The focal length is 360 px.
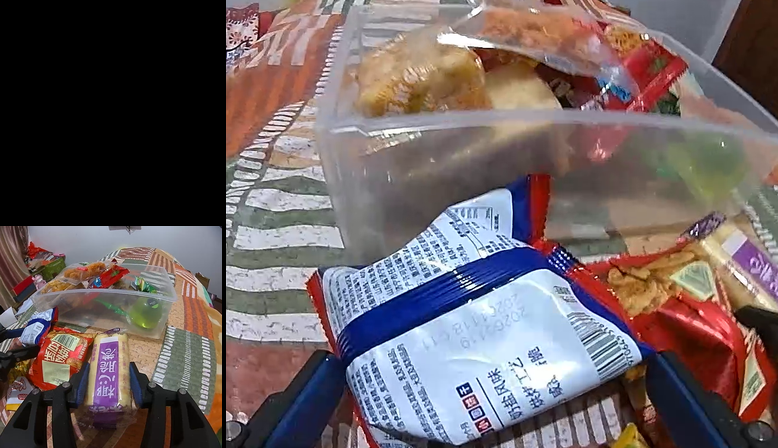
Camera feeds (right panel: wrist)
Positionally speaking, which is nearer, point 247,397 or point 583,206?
point 247,397

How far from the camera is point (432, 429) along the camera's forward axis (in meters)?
0.09

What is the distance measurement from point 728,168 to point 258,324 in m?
0.25

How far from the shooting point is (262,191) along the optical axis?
6.78 inches

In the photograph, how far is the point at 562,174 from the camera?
14.6 cm

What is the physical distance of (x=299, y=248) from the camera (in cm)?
15.5

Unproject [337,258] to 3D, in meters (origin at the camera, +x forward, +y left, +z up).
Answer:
(0.155, 0.076, -0.015)

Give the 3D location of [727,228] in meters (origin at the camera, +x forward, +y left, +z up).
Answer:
(0.171, -0.122, 0.000)

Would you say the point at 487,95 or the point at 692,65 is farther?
the point at 692,65

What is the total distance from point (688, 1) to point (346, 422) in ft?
7.63

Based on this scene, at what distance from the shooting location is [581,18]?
16.4cm

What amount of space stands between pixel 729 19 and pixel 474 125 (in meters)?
2.45

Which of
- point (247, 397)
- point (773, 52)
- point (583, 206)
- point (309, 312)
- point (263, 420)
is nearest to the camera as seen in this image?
point (263, 420)

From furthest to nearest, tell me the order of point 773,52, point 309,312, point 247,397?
point 773,52, point 309,312, point 247,397

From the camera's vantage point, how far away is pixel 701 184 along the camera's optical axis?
17.8 cm

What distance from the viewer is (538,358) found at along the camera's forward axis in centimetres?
9.5

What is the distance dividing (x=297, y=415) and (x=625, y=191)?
159mm

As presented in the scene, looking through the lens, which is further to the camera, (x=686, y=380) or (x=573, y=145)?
(x=573, y=145)

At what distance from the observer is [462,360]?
0.10 meters

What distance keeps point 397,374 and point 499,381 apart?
0.095ft

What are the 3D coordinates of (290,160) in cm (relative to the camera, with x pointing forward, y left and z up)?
(19.1, 12.7, 4.1)

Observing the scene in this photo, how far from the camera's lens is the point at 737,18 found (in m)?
1.61

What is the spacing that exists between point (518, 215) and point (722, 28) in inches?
97.17
